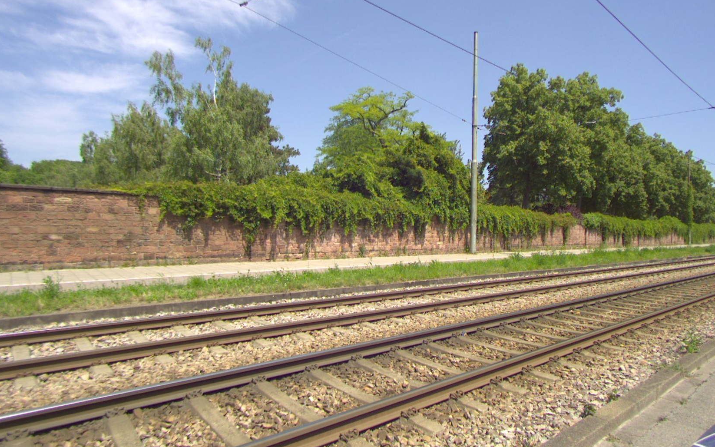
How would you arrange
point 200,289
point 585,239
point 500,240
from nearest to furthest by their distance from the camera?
point 200,289 → point 500,240 → point 585,239

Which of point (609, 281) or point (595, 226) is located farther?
point (595, 226)

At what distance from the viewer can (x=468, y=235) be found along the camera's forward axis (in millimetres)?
23689

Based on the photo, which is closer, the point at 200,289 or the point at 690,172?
the point at 200,289

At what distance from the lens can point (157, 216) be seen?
12.9 metres

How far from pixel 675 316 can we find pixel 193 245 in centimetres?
1252

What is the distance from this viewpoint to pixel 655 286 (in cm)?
1230

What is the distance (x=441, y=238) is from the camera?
72.7ft

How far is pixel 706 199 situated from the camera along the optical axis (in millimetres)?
73355

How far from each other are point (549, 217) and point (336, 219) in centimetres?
1896

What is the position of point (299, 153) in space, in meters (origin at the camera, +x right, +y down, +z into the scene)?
(-7.87, -9.07, 58.48)

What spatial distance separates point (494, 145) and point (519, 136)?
23.1 ft

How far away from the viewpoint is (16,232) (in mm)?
10907

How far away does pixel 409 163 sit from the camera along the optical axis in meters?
20.8

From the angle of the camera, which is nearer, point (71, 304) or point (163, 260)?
point (71, 304)

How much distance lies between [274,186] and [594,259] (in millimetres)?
14388

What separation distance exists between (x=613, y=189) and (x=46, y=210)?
46.4 metres

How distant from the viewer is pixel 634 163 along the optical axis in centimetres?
4357

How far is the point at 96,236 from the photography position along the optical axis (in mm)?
12008

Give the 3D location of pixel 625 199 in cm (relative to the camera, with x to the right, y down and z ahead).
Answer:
(3103, -271, 4974)

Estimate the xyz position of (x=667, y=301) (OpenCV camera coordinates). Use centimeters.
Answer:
(721, 176, 995)

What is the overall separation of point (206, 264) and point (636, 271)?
1709 centimetres

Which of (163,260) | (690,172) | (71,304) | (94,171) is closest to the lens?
(71,304)
